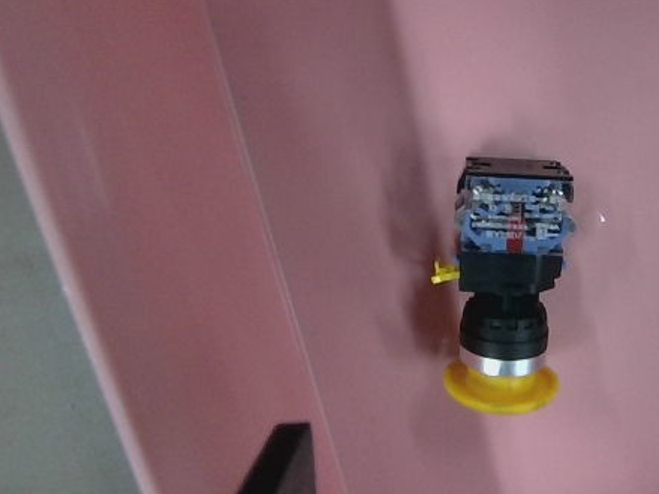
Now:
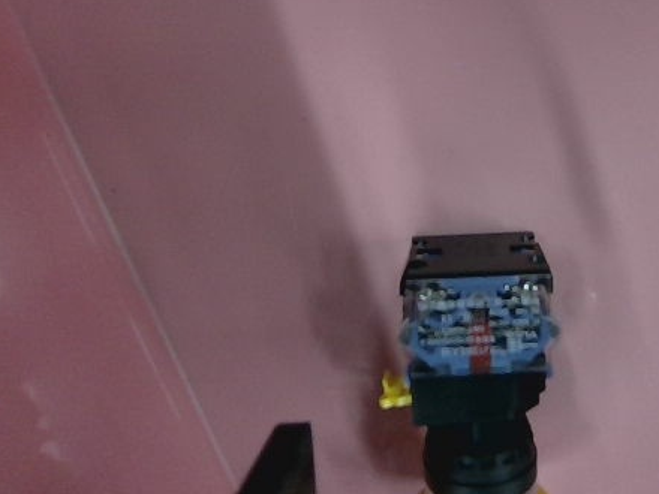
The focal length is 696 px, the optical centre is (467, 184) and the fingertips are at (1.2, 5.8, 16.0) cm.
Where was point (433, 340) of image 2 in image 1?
[481, 224]
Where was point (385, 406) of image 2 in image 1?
[436, 281]
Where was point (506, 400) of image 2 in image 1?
[531, 276]
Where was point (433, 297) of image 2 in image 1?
[484, 191]
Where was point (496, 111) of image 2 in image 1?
[540, 66]
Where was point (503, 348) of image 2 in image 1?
[533, 235]
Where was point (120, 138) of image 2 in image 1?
[256, 65]
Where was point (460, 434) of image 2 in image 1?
[492, 303]
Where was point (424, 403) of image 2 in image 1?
[470, 272]
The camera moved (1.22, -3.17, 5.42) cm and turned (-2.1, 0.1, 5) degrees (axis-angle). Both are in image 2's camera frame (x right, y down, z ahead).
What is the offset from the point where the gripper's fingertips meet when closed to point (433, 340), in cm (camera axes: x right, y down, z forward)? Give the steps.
In image 1: (481, 224)
Lens distortion: small
Without the rotation = (481, 224) rotated by (2.1, -0.1, -5) degrees = (482, 197)
Parallax in y = 197 - 340 = -143 px
Pixels from centre = 197 - 184 = 13 px
Depth = (focal length * move down - pixels from centre * move ahead) / parallax = (696 * (-3.17) - 13 * 5.42) / (-143) = (-2206.32 - 70.46) / (-143) = -2276.78 / (-143) = 15.9 cm
Right of the camera = (x - centre x) * depth / focal length = (433 - 467) * 15.9 / 696 = -0.8 cm
Down from the camera = (y - centre y) * depth / focal length = (340 - 184) * 15.9 / 696 = 3.6 cm
From the fingertips = (right, down, depth) - fingertips = (-0.8, 3.6, 15.9) - (1.2, 5.8, 16.0) = (-2.0, -2.2, -0.1) cm
Between the fingers? no
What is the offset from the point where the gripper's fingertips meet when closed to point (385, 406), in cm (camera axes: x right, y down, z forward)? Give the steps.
In image 1: (436, 281)
Lens distortion: small
Without the rotation = (436, 281) rotated by (2.1, -0.1, -5) degrees = (442, 258)
Parallax in y = 258 - 406 = -148 px
Pixels from centre = 258 - 184 = 74 px
Depth = (focal length * move down - pixels from centre * move ahead) / parallax = (696 * (-3.17) - 74 * 5.42) / (-148) = (-2206.32 - 401.08) / (-148) = -2607.4 / (-148) = 17.6 cm
Right of the camera = (x - centre x) * depth / focal length = (385 - 467) * 17.6 / 696 = -2.1 cm
Down from the camera = (y - centre y) * depth / focal length = (406 - 184) * 17.6 / 696 = 5.6 cm
From the fingertips = (right, down, depth) - fingertips = (-2.1, 5.6, 17.6) - (1.2, 5.8, 16.0) = (-3.3, -0.2, 1.6) cm
Between the fingers? no
